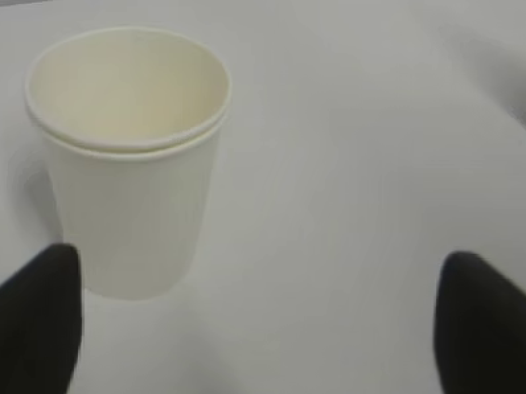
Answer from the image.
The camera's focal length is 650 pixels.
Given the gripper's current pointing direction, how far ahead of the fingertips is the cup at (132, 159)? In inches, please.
Approximately 3.0 inches.
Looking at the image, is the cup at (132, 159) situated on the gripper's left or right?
Left.
